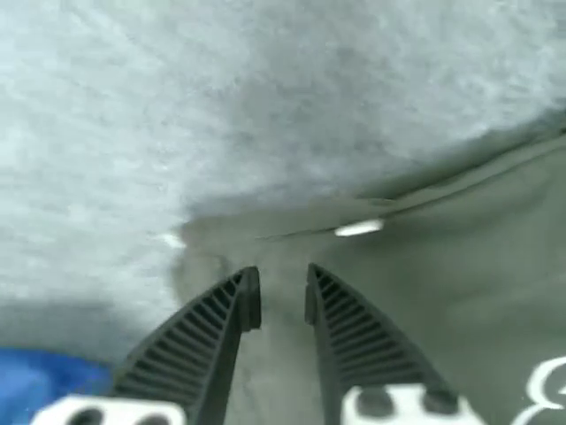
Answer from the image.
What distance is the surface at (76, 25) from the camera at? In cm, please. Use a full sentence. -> The distance from the camera to the surface at (76, 25) is 18.9 centimeters.
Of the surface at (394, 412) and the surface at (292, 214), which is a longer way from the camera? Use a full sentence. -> Given the surface at (394, 412) and the surface at (292, 214), the farther one from the lens is the surface at (292, 214).
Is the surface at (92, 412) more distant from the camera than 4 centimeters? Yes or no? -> Yes
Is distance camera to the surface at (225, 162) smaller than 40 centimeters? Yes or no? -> Yes
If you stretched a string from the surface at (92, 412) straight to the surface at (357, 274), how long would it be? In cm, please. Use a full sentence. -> The actual distance between the surface at (92, 412) and the surface at (357, 274) is close to 12.8 centimeters.
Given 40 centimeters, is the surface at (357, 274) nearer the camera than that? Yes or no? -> Yes
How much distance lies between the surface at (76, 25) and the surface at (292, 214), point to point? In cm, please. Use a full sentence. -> The surface at (292, 214) lies at a distance from the surface at (76, 25) of about 13.5 centimeters.
